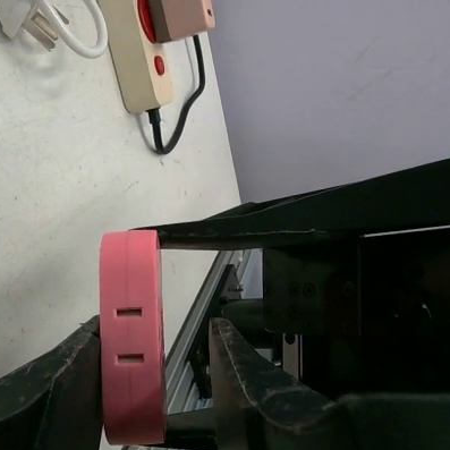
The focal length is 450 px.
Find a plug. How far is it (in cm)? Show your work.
Location: (132, 334)
Edge pixels: (129, 231), (135, 444)
Apparent span = √((135 − 129)² + (444 − 231)²) = 213 px
Real span ≈ 6.2 cm
Distance from the camera = focal length × real span / apparent span = 450 × 6.2 / 213 = 13.1 cm
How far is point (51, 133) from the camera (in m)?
0.276
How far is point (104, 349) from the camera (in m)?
0.125
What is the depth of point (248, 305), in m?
0.532
